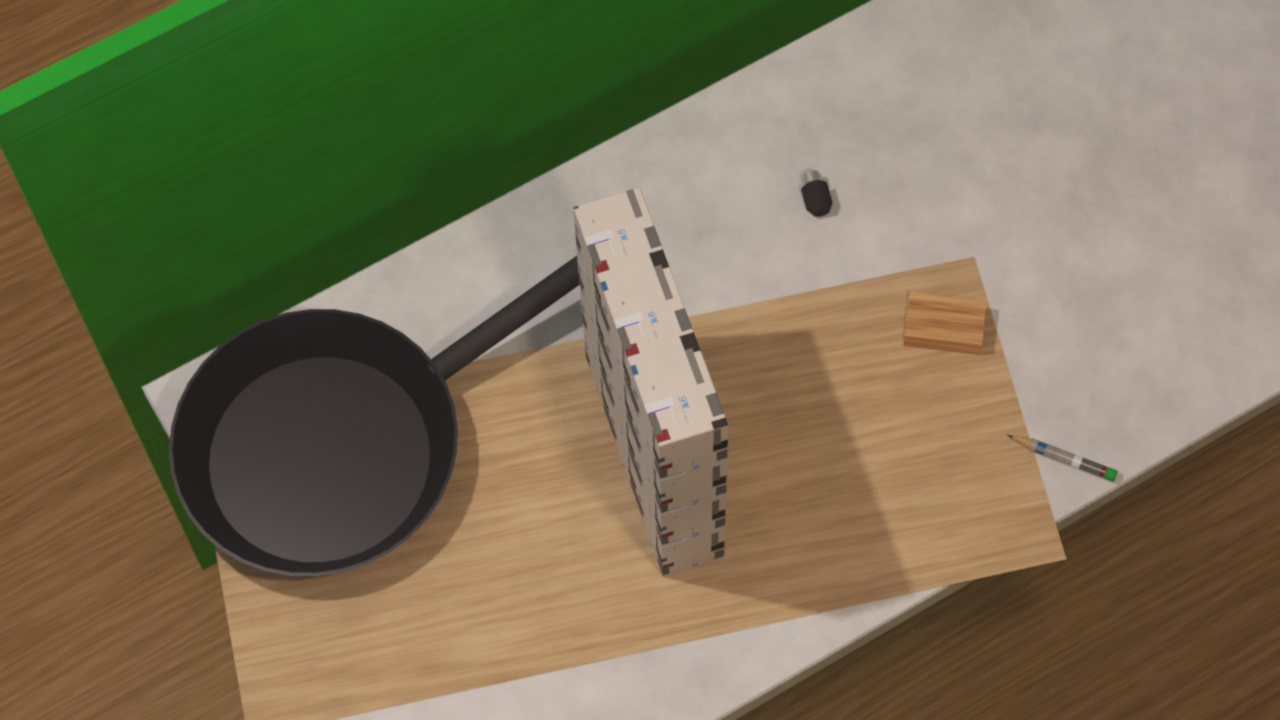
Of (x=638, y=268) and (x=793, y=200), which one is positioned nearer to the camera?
(x=638, y=268)

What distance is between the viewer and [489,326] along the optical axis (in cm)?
233.5

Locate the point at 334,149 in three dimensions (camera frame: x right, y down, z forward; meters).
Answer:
(-0.280, -0.193, 2.556)

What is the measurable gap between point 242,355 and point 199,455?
0.304ft

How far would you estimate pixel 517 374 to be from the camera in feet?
7.799

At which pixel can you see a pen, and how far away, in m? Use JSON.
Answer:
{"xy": [1067, 457], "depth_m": 2.327}

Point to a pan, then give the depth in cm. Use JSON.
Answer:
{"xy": [326, 434], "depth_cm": 235.3}

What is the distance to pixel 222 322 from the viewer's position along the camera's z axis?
271.8 centimetres

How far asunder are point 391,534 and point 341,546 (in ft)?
0.140

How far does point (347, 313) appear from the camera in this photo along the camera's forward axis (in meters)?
2.353

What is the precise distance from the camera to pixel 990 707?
122.52 inches

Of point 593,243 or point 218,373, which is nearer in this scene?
point 593,243

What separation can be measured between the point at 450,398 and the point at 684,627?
10.73 inches

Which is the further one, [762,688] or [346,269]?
[346,269]

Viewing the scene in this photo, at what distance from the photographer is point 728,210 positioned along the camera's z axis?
7.999ft

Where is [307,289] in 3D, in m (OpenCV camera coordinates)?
(-0.329, -0.070, 2.757)

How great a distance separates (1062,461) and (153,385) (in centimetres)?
77.3

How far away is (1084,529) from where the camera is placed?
319.6 centimetres

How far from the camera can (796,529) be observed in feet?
7.598
